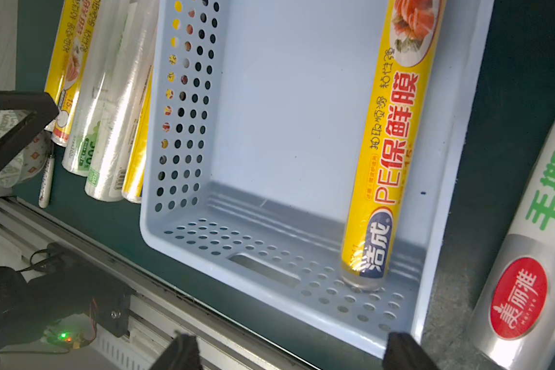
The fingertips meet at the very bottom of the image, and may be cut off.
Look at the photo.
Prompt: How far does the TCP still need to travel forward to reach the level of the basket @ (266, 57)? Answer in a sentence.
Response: The along-axis distance from the fingertips to the basket @ (266, 57) works out to 277 millimeters.

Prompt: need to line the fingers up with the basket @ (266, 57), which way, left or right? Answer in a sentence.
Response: Relative to the end effector, the basket @ (266, 57) falls on the left.

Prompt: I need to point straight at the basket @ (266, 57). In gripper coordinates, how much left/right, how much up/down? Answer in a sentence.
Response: To center the basket @ (266, 57) on the tool axis, the gripper moves 17 millimeters left and 38 millimeters up.

